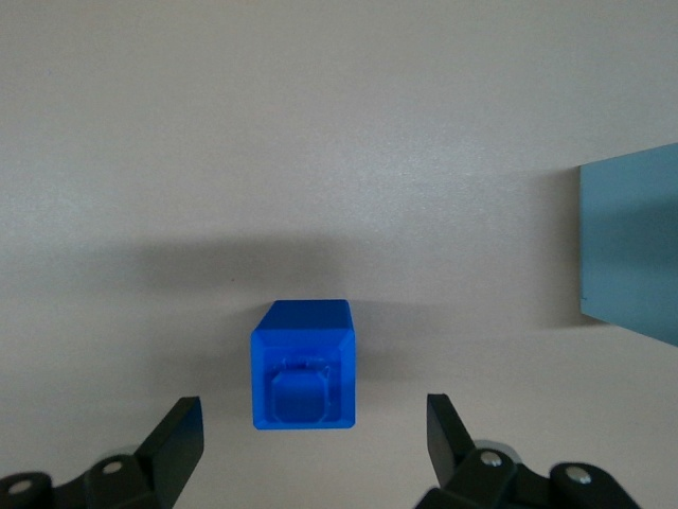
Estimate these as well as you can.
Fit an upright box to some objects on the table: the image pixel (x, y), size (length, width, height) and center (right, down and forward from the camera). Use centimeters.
- blue plastic block: [303, 352], [4.7, 4.5, 7.5], [-1.6, 5.1, 21.1] cm

